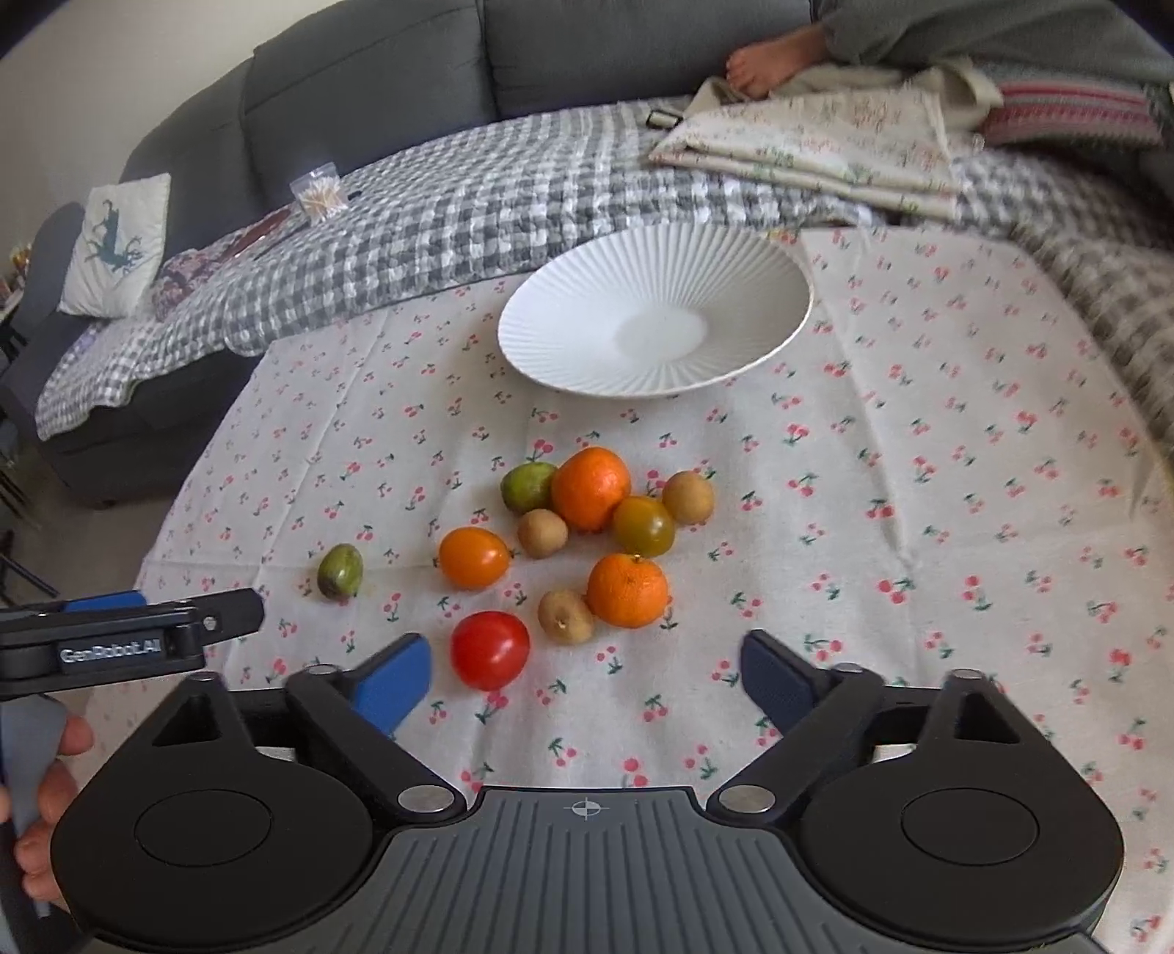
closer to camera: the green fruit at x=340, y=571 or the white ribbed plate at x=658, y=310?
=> the green fruit
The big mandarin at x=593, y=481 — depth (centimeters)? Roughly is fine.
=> roughly 28cm
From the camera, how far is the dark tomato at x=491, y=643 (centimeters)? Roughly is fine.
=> roughly 24cm
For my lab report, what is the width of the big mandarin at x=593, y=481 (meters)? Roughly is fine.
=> roughly 0.04m
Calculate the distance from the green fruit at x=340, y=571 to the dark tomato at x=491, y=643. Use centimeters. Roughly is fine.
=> roughly 12cm
